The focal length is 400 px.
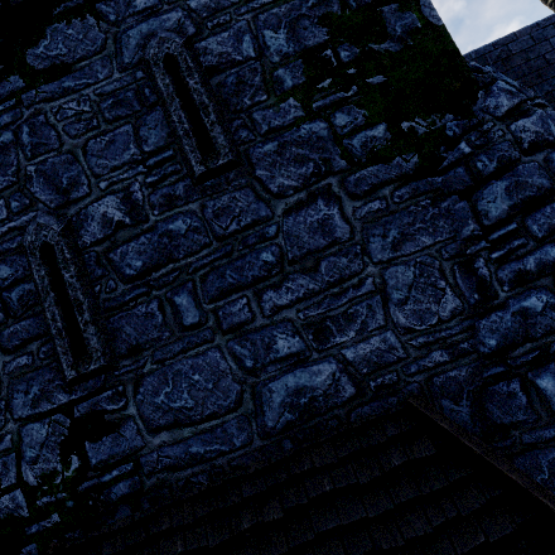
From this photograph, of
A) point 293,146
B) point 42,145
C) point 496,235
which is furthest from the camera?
point 42,145

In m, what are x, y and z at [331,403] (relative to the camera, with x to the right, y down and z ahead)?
(0.60, 1.38, 4.70)

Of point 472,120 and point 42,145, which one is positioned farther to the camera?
point 42,145

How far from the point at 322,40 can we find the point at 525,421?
4901 mm

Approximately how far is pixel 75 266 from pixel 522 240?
17.0 ft

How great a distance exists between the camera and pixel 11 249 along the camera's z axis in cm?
515

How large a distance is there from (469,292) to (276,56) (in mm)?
3712

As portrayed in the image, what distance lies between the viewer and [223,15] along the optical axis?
197 inches

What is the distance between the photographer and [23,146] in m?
5.20

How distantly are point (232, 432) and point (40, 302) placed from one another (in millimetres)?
2824

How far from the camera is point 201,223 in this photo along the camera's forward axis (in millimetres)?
4925

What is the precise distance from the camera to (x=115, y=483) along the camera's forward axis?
4.89 m

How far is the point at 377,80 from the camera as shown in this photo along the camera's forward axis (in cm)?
479

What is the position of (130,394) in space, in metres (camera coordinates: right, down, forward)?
(-1.74, 1.35, 4.92)

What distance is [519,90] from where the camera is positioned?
4831mm

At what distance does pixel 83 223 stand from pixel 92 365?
1.74 m

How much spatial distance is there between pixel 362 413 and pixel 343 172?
9.07 ft

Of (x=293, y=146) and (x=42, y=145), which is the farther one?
(x=42, y=145)

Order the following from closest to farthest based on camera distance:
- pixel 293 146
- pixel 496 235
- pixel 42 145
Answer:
pixel 496 235 → pixel 293 146 → pixel 42 145

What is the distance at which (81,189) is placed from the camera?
5.09m

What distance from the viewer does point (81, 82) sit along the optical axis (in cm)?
516

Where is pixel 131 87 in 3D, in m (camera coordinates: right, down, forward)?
(-1.93, -2.52, 5.09)
